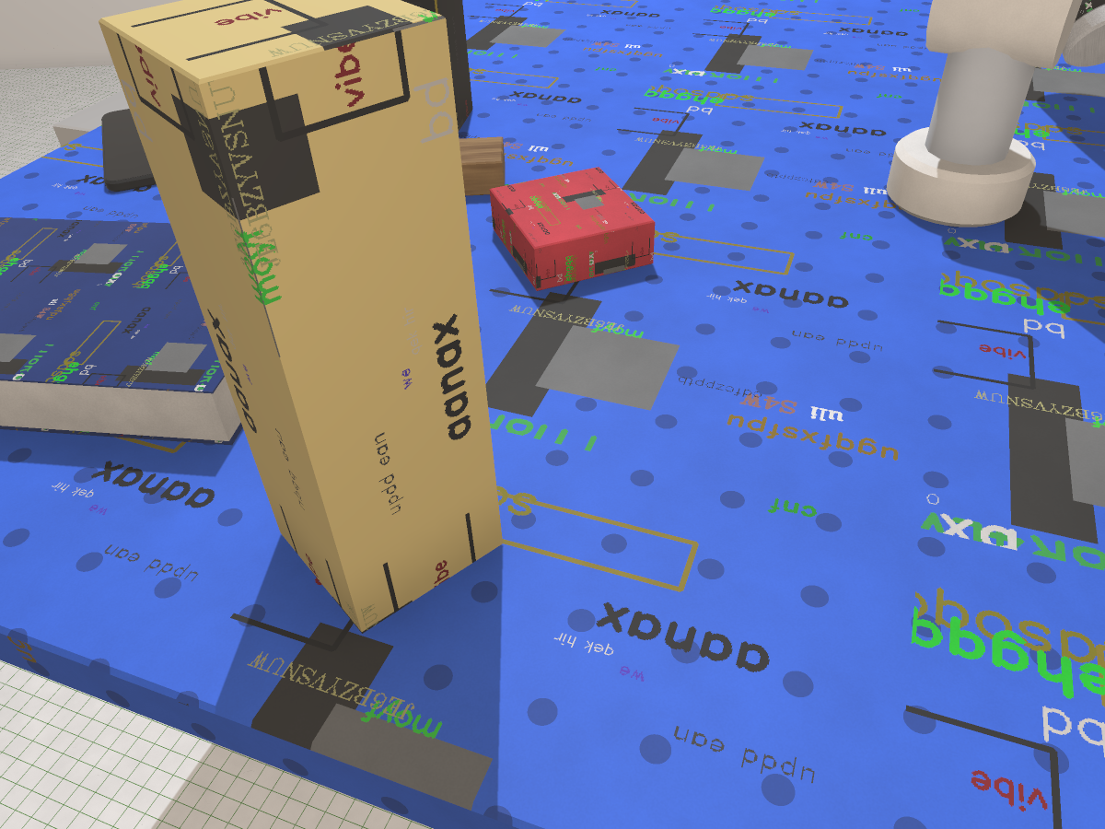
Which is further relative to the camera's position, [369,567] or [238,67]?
[369,567]

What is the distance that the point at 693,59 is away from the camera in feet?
2.62

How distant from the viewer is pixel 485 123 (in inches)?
27.51

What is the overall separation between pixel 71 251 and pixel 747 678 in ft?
1.43

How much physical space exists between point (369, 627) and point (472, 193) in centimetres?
36.0

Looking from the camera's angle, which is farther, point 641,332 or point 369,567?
point 641,332

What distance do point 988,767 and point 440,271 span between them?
0.24 metres

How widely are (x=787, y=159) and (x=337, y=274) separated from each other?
47.4 cm

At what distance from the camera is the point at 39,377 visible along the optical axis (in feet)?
1.32

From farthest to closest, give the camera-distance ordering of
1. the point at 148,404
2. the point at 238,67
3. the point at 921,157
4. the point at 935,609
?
the point at 921,157
the point at 148,404
the point at 935,609
the point at 238,67

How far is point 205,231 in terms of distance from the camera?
0.800ft

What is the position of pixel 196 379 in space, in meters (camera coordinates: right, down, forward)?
(-0.164, -0.016, 0.398)

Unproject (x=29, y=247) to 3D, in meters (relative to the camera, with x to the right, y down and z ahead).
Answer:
(-0.302, -0.097, 0.500)

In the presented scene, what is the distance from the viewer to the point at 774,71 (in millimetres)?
766

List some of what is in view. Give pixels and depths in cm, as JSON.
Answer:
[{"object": "box", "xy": [330, 271], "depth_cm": 23.9}]

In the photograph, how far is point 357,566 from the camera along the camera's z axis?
30.6 cm

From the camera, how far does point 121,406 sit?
0.41m

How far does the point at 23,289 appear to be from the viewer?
1.523 feet
